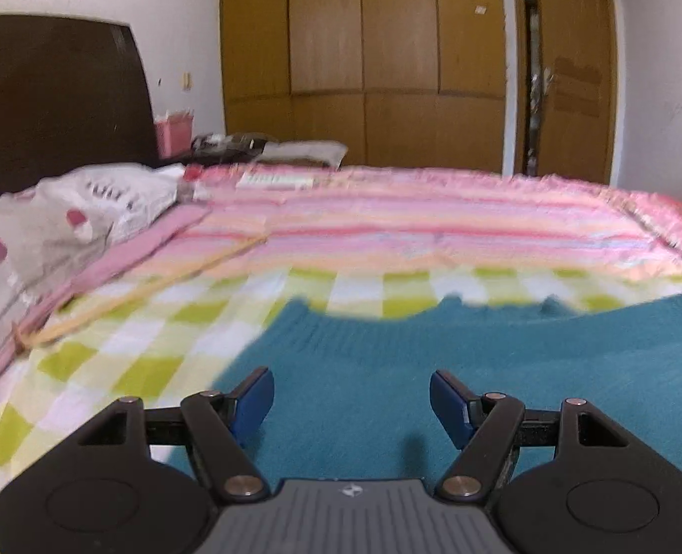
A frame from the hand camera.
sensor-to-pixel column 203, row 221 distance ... 70 cm.
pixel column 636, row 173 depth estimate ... 208 cm.
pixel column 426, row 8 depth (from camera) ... 164 cm.
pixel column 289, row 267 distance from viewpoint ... 48 cm.
